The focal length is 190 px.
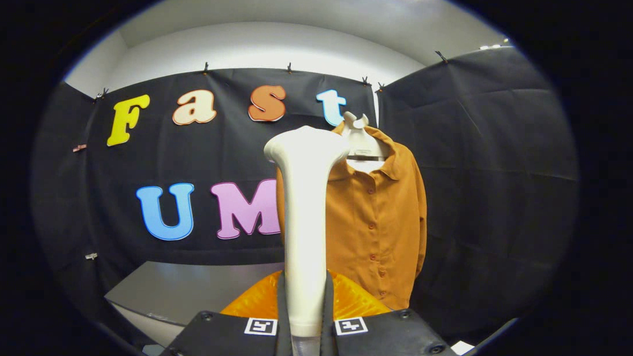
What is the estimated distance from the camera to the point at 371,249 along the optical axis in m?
0.435

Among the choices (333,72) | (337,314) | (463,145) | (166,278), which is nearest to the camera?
(337,314)

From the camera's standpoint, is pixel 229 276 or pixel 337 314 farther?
pixel 229 276

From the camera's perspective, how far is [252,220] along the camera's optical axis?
0.877 meters

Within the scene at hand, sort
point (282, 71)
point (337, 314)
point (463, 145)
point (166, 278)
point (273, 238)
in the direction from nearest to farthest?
1. point (337, 314)
2. point (166, 278)
3. point (463, 145)
4. point (273, 238)
5. point (282, 71)

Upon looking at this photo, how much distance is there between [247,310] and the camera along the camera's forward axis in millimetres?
69

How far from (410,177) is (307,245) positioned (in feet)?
1.597

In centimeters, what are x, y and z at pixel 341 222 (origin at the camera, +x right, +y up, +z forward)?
(5.8, -11.7, 42.2)

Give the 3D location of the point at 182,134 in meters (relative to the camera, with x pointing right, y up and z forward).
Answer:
(-0.646, 0.257, 0.734)

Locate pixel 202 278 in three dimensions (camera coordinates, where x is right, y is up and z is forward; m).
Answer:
(-0.309, -0.310, 0.375)

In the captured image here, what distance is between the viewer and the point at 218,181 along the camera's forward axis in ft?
2.683

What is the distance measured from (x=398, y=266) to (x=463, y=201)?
0.513 m

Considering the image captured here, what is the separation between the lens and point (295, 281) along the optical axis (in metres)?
0.106

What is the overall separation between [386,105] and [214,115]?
115.5 centimetres

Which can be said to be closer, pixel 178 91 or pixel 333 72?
pixel 178 91

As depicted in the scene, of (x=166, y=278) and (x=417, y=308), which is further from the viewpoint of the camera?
(x=417, y=308)

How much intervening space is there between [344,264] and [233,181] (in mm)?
684

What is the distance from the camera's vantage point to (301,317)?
0.288ft

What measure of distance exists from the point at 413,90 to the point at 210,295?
1.460 m

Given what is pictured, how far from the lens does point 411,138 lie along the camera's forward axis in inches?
40.56

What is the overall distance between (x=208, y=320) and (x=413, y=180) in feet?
1.902

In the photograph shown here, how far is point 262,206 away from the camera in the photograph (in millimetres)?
906

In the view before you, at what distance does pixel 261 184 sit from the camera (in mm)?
912
